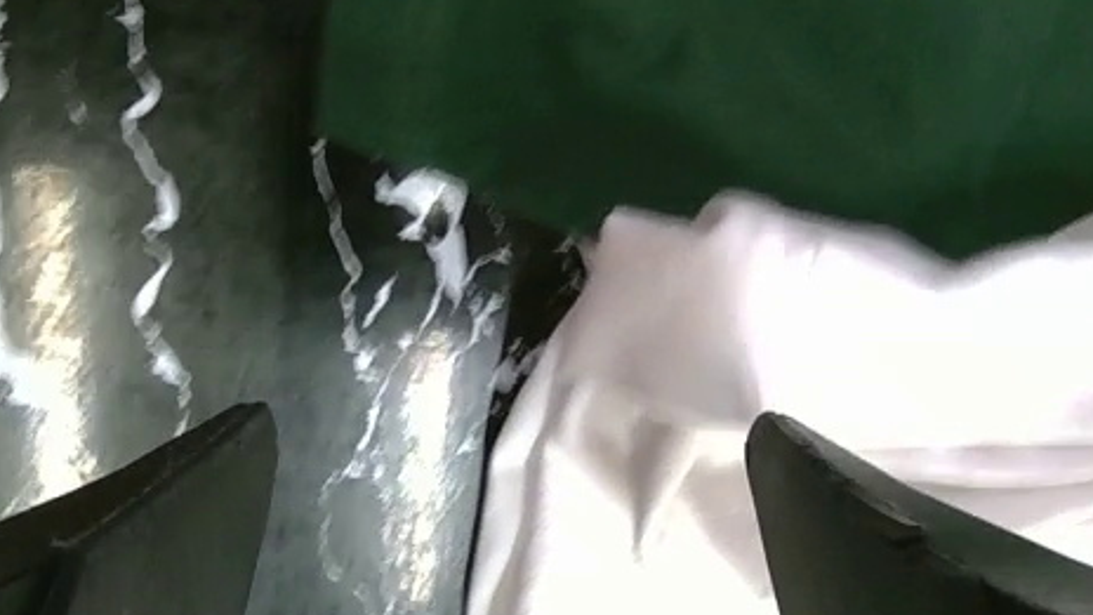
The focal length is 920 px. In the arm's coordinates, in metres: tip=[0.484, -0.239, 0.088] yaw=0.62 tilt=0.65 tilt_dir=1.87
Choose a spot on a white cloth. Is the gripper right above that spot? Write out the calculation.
White cloth: pixel (1072, 385)
Spot straight below the gripper: (444, 323)
Gap right in the image: about 0.117 m
Gap up in the image: about -0.001 m
Image right, in the arm's axes = (cos(yaw), sin(yaw)) = (cos(0.62), sin(0.62)) = (0.814, 0.581)
Image up, in the arm's axes = (-sin(yaw), cos(yaw)) = (-0.581, 0.814)
Move = gap right * image right + gap up * image up = 0.117 * (0.814, 0.581) + (-0.001) * (-0.581, 0.814) = (0.096, 0.067) m
New position = tip + move = (0.484, -0.239) + (0.096, 0.067) = (0.580, -0.172) m
Distance to move = sqrt(0.096^2 + 0.067^2) = 0.117 m
Lined up (within 0.02 m)? 0.117 >= 0.02, so no
